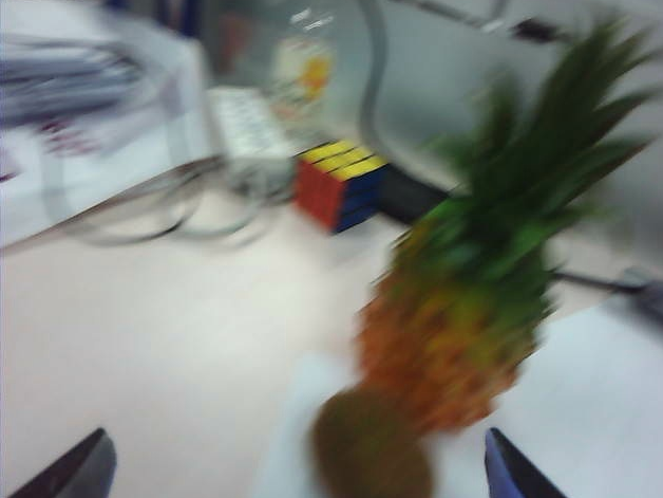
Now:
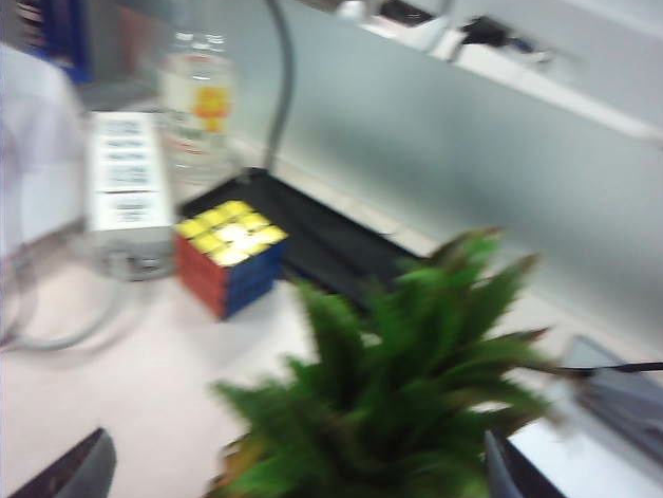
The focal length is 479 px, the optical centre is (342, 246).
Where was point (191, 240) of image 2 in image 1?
[315, 164]
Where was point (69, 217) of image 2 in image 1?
[210, 151]
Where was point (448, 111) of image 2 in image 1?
[513, 80]
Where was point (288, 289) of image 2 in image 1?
[386, 217]
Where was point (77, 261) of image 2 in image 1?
[213, 190]
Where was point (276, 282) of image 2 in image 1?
[375, 212]
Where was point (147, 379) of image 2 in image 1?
[283, 264]
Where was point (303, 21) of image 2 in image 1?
[389, 15]
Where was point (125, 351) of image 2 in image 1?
[262, 246]
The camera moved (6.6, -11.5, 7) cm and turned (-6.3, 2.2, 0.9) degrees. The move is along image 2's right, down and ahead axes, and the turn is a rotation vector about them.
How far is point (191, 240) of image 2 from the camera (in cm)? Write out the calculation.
Same point in image 1: (315, 164)
Lens distortion: small
Without the rotation = (315, 164) rotated by (6.3, -2.2, -0.9) degrees = (294, 109)
Disparity in y = 109 - 240 = -131 px
Pixels from centre = 109 - 246 = -137 px
Depth = (focal length * move down - pixels from centre * move ahead) / disparity = (479 * (-11.5) - (-137) * 7) / (-131) = (-5508.5 - (-959)) / (-131) = -4549.5 / (-131) = 34.7 cm
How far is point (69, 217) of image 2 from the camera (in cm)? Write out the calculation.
Same point in image 1: (210, 151)
Lens distortion: small
Without the rotation = (210, 151) rotated by (6.3, -2.2, -0.9) degrees = (184, 96)
Disparity in y = 96 - 217 = -121 px
Pixels from centre = 96 - 246 = -150 px
Depth = (focal length * move down - pixels from centre * move ahead) / disparity = (479 * (-11.5) - (-150) * 7) / (-121) = (-5508.5 - (-1050)) / (-121) = -4458.5 / (-121) = 36.8 cm
